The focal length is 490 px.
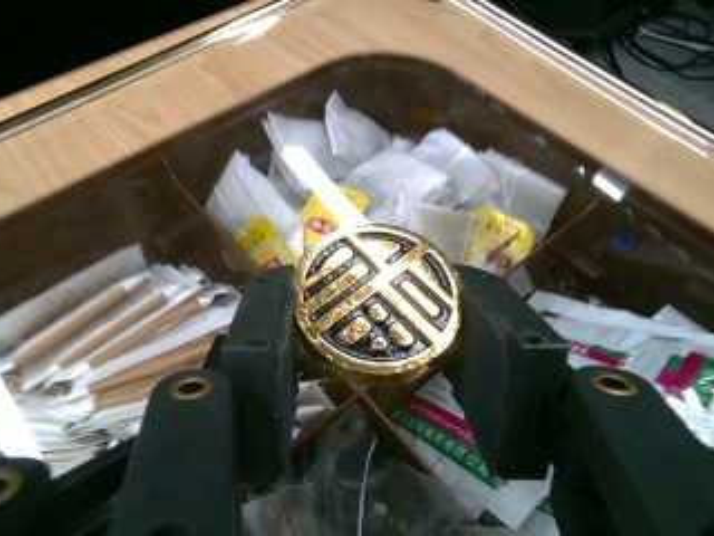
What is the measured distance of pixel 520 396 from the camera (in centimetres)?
7.4

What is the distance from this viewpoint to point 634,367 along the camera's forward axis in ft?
0.501

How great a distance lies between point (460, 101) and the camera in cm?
22.3

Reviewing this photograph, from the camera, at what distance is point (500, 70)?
1.090 ft

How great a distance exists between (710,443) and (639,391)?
0.107 m

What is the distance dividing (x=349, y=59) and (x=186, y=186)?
9.7cm

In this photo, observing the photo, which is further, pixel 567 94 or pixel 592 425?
pixel 567 94

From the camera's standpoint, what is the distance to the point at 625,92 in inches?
12.68

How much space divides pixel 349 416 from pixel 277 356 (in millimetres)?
76

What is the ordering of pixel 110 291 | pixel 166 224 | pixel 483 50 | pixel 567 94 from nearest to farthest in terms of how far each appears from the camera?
1. pixel 110 291
2. pixel 166 224
3. pixel 567 94
4. pixel 483 50

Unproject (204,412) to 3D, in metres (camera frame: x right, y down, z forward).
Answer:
(-0.020, 0.018, 0.061)

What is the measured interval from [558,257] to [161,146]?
171 mm

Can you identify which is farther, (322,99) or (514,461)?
(322,99)

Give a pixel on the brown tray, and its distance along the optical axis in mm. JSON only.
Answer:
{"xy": [141, 211], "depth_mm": 193}

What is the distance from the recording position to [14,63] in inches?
34.89

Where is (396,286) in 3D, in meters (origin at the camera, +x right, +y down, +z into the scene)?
(0.008, 0.004, 0.096)

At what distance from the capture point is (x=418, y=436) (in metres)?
0.150

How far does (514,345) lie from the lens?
0.242 feet
